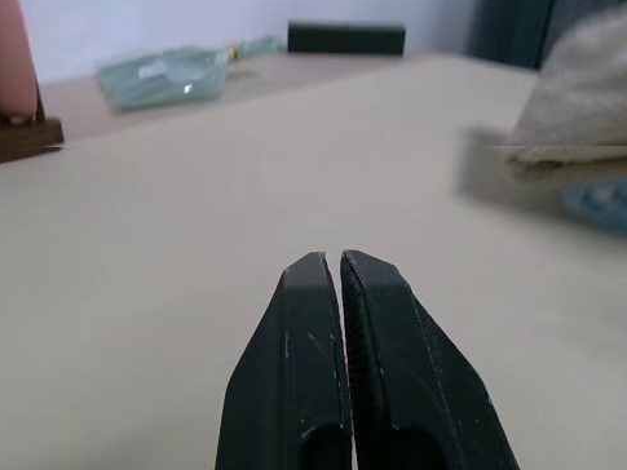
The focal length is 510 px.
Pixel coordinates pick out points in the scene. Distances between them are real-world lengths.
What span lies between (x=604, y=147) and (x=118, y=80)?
0.445m

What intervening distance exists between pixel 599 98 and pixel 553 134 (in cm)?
3.2

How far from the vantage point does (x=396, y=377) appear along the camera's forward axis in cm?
6.4

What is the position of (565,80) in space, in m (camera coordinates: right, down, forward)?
(0.170, -0.105, 0.349)

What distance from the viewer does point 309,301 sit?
76 millimetres

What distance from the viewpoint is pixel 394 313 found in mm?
73

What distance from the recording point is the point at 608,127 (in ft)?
0.979

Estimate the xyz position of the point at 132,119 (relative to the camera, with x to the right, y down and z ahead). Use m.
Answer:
(-0.165, -0.105, 0.454)

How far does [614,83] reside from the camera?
0.316 meters

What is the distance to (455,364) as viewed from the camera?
2.67 inches

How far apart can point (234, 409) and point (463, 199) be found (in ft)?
0.973

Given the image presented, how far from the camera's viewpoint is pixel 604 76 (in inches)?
12.68

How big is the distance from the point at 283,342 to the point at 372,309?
1.4cm

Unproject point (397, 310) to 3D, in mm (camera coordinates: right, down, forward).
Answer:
(12, 11, 74)

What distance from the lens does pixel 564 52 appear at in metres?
0.374

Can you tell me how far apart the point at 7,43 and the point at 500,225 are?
0.359 meters

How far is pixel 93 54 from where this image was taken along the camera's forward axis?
22.11 inches

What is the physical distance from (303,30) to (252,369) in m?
0.716
